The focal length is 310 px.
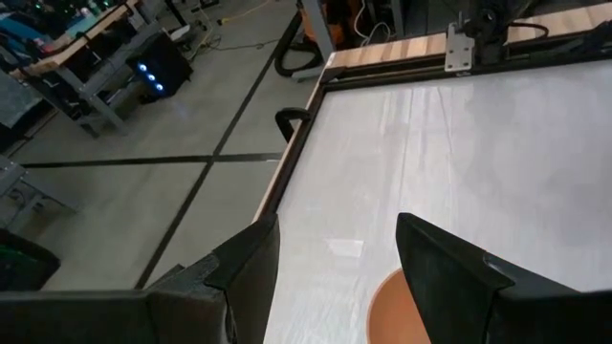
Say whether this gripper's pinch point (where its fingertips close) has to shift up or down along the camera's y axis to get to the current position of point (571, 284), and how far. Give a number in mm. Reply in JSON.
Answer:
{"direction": "down", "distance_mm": 112}

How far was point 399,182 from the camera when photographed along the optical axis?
21.50 inches

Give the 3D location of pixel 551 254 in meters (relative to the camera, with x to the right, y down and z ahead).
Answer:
(0.310, 0.102, 0.392)

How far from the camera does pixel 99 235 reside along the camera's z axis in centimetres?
216.4

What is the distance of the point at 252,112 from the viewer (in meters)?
2.550

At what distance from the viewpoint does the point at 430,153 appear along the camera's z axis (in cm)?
56.1

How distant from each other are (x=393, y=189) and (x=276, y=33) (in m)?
3.329

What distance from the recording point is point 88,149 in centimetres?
325.0

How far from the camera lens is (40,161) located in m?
3.511

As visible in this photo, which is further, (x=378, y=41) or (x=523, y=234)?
(x=378, y=41)

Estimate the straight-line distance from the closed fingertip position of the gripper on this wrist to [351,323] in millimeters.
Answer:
373

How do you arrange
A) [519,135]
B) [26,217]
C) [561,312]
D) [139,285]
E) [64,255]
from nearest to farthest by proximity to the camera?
[561,312] < [519,135] < [139,285] < [64,255] < [26,217]

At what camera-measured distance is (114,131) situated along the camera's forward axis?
3337 mm

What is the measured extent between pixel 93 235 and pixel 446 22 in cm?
294.7

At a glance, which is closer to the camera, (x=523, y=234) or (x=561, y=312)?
(x=561, y=312)

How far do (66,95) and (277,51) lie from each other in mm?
2276

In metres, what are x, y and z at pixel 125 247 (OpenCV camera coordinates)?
(-1.186, 0.468, 1.987)

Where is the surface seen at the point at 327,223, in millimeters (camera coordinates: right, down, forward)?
(33, 85, 546)

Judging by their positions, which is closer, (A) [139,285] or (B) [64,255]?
(A) [139,285]

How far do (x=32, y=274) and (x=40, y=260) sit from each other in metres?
0.093

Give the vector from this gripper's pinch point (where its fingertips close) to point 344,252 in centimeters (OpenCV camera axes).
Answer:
(4.7, 10.7, 38.9)

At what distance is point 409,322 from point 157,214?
2.069 m

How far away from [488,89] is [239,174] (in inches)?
66.12

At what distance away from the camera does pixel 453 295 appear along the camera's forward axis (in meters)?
0.071

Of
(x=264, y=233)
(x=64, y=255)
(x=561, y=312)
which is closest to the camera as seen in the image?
(x=561, y=312)

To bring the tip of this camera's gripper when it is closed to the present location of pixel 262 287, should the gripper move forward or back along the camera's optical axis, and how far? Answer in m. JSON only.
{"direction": "back", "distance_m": 0.026}

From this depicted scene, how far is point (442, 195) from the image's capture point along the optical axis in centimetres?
50.0
